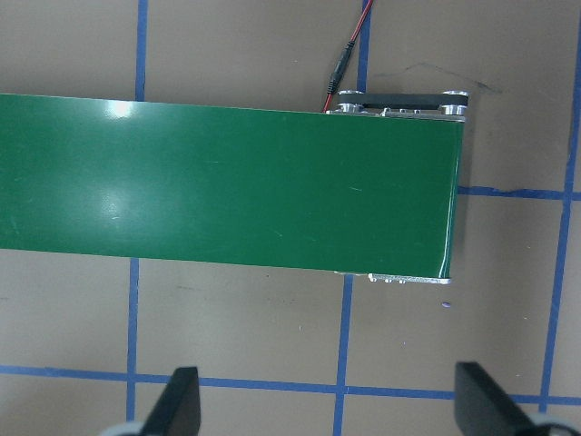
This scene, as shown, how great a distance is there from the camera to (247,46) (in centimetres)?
45.3

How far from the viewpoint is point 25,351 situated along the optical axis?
1.596ft

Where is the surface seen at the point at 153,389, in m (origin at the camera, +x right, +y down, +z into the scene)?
(-0.164, 0.201, 0.490)

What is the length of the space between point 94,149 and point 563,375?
0.568 metres

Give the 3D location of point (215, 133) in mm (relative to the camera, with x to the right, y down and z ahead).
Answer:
(-74, -79, 396)

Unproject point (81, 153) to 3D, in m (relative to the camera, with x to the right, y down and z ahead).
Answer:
(-0.202, -0.061, 0.398)

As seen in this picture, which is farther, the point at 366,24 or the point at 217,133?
the point at 366,24

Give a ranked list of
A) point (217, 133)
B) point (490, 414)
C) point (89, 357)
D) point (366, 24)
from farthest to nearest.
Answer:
point (89, 357)
point (366, 24)
point (217, 133)
point (490, 414)

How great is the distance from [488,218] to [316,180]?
0.213 m

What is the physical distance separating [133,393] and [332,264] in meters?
0.289

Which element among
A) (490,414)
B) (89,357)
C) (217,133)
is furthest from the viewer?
(89,357)

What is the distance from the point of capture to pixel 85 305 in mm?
481

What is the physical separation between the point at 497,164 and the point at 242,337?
34.6cm

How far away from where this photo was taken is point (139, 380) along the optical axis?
489mm

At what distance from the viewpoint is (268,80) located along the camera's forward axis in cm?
45.6

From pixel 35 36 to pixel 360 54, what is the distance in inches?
13.91

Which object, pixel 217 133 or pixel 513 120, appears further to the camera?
pixel 513 120

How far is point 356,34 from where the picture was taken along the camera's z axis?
44.8 centimetres

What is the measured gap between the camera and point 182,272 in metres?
0.477

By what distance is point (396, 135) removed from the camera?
1.293 ft

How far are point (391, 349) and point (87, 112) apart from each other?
1.334ft

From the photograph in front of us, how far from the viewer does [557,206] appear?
469 mm

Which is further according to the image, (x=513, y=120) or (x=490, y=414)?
(x=513, y=120)
